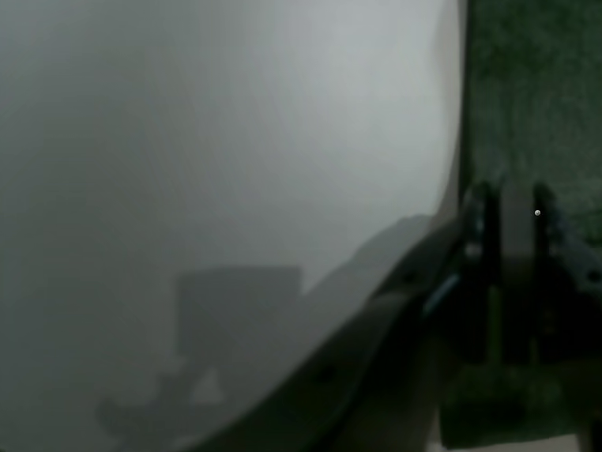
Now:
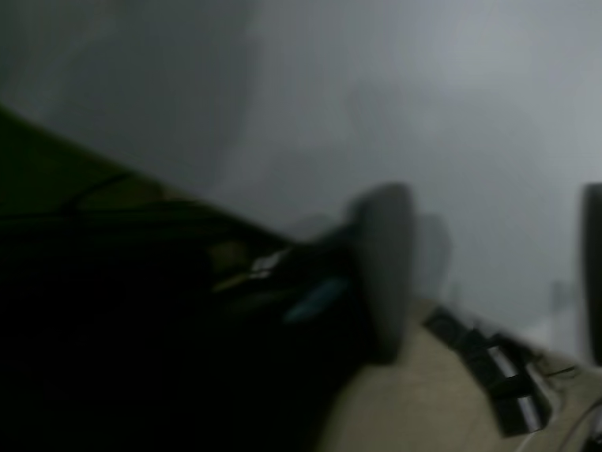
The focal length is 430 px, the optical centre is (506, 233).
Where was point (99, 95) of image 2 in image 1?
out of view
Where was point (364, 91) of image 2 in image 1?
out of view
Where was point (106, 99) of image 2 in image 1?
out of view
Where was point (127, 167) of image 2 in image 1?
out of view
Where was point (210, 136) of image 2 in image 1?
out of view
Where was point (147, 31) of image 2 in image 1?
out of view
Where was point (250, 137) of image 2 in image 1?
out of view
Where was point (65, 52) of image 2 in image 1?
out of view
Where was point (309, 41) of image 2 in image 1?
out of view
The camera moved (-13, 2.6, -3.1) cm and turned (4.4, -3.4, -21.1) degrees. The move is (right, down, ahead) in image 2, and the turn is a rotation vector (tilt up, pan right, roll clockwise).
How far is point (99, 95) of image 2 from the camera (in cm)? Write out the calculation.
Match in image 1: out of view, so can't triangulate
Depth: about 20.5 cm
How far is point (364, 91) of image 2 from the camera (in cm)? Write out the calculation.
Match in image 1: out of view, so can't triangulate
Depth: about 21.3 cm
